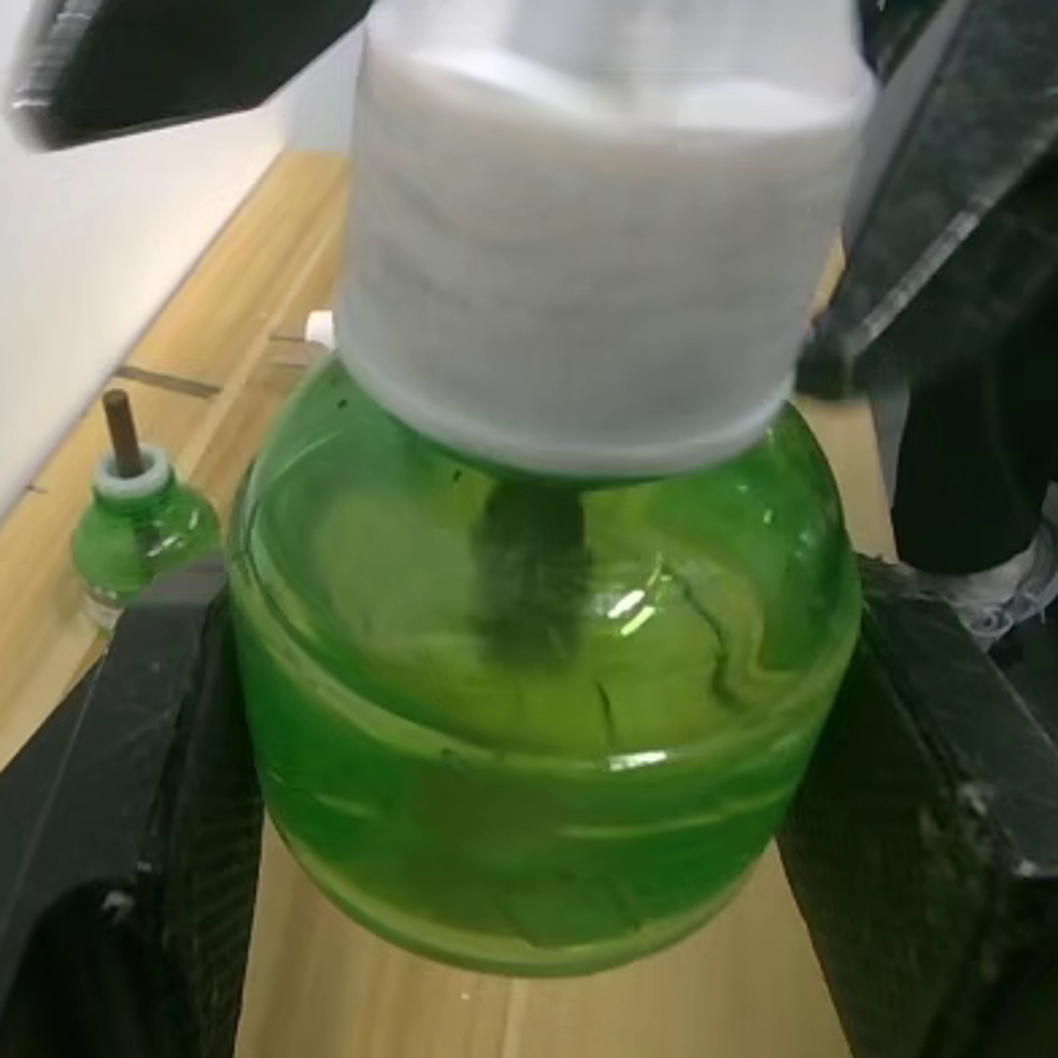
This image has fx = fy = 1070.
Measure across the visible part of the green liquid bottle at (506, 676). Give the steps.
True size: about 3.8 cm
Opposite edges: (240, 648), (828, 711)
Apparent size = sqrt((828 - 240)^2 + (711 - 648)^2) = 591 px
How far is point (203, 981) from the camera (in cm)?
6.4
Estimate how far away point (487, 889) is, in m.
0.069
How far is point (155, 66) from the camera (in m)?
0.080
